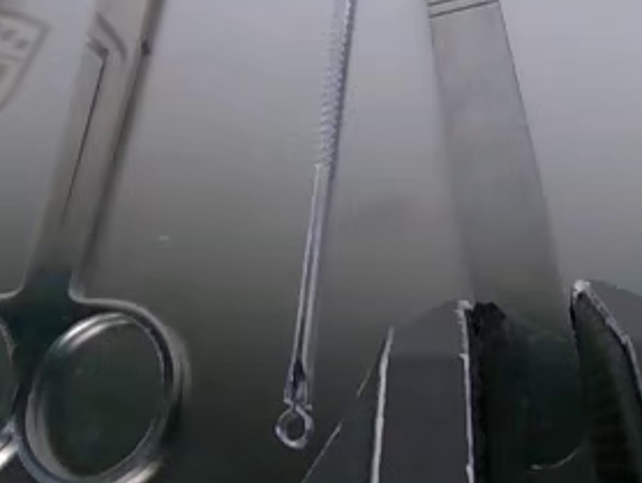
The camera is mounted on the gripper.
The distance between the camera and the thin probe at (331,109) comes out to 131 mm.
The thin probe at (331,109) lies at a distance from the spot at (580,320) of about 57 mm.
Taking depth into account, the spot at (426,283) and the spot at (28,160) are 66 mm apart.
